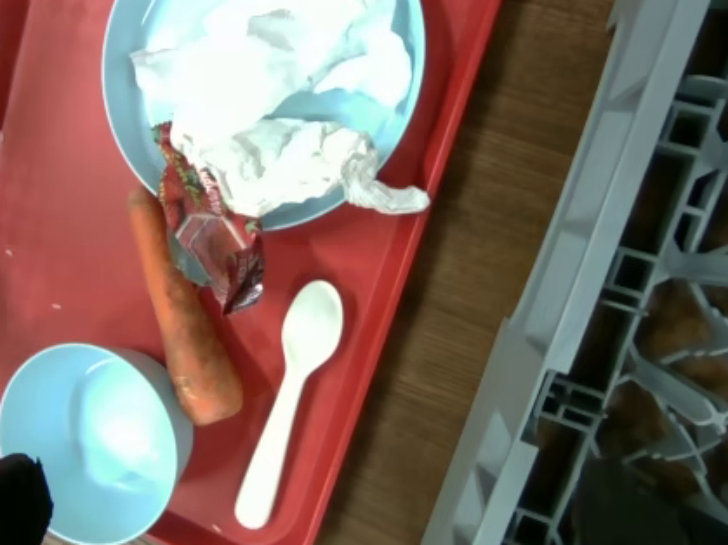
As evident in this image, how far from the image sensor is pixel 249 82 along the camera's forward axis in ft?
0.91

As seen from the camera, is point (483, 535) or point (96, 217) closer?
point (483, 535)

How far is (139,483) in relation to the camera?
345 mm

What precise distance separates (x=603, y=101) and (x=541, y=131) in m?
0.05

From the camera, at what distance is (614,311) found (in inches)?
11.45

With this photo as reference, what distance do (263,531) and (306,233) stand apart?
0.603ft

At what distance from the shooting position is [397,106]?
0.30 m

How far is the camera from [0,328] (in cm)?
36.2

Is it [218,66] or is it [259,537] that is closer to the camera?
[218,66]

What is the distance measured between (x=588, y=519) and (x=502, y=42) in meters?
0.27

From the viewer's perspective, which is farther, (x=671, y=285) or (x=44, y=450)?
(x=44, y=450)

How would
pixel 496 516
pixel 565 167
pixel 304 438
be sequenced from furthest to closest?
pixel 304 438 → pixel 565 167 → pixel 496 516

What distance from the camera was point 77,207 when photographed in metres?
0.35

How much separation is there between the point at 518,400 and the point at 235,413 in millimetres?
180

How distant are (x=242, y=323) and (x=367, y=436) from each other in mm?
98

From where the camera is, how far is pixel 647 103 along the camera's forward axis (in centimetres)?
20.0

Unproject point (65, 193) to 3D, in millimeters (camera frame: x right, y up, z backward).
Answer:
(-194, 51, -347)

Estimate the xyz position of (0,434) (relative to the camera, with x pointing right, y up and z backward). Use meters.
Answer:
(-0.214, -0.096, -0.310)

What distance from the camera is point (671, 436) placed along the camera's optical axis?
0.28 meters

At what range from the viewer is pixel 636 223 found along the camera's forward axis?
29.1cm

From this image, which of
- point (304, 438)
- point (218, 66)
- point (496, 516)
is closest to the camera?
point (496, 516)

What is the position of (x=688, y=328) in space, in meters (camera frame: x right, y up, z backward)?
(0.156, -0.027, -0.288)

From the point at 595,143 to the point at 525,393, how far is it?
0.11 m
